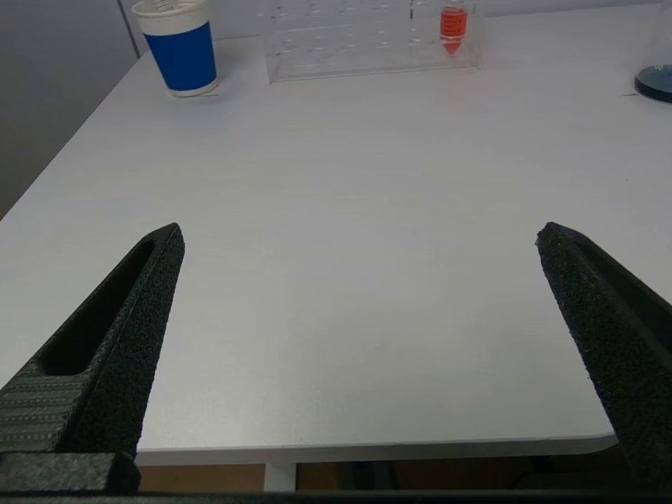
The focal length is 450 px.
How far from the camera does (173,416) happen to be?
9.00 inches

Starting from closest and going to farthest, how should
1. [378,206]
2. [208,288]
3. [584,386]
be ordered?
[584,386]
[208,288]
[378,206]

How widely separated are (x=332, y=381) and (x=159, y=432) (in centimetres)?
9.0

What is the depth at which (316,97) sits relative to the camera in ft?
1.606

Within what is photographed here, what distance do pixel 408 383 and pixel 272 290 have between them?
10.4cm

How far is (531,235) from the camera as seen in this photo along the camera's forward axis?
306 millimetres

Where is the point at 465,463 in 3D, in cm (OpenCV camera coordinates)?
(6.7, 11.0, 23.5)

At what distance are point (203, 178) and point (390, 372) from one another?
24.2 cm

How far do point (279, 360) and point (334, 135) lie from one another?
247 millimetres

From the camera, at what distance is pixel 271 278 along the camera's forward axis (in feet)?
0.964

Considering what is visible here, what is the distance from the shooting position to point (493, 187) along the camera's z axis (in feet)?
1.138

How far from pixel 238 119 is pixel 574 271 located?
41.9 centimetres

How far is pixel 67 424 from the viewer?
0.065 meters

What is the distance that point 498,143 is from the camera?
392 mm

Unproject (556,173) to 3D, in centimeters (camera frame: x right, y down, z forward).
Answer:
(17.3, -6.1, 35.4)

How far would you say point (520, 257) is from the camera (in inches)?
11.47

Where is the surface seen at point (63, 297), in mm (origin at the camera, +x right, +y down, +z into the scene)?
(-182, 31, 296)

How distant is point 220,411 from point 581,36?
2.002ft

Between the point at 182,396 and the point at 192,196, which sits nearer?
the point at 182,396

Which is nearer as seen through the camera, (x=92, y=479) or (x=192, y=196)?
(x=92, y=479)

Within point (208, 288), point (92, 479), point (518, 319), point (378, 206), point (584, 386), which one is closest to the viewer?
point (92, 479)

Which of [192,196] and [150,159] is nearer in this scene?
[192,196]

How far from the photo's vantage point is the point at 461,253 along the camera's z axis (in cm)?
29.7
